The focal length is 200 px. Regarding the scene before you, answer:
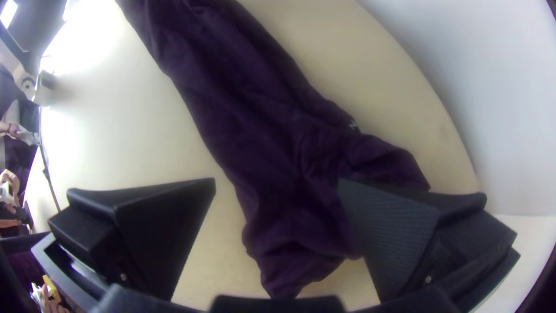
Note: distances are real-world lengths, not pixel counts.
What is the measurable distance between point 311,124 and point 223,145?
3.74 inches

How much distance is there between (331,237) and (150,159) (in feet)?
0.83

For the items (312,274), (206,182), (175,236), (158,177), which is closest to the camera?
(175,236)

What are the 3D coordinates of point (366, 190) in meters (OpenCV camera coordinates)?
(0.037, 0.024, 0.075)

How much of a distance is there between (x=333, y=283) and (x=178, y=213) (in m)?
0.28

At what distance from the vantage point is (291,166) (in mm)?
204

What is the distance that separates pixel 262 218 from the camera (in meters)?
0.19

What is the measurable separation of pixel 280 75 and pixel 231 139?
0.10 m

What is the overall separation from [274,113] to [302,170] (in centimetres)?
6.6

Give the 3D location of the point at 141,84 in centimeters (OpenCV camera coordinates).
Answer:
(-21.6, -7.5, 25.2)

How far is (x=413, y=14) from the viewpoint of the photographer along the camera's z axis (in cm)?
32.1

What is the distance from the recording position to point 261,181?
201 millimetres

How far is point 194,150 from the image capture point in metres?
0.24

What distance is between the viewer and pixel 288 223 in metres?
0.19

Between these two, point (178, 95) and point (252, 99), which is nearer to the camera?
point (252, 99)

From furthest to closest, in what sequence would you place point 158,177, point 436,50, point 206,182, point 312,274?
1. point 436,50
2. point 158,177
3. point 312,274
4. point 206,182

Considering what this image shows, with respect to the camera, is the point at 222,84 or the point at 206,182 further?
the point at 222,84

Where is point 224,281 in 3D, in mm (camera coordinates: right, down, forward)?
(-76, 210, 215)

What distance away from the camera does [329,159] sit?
0.662 feet

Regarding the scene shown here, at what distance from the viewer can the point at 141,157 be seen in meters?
0.23

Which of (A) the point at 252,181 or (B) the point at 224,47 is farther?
(B) the point at 224,47

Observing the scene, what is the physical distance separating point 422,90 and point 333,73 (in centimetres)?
18.4

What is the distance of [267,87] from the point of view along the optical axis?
215 millimetres
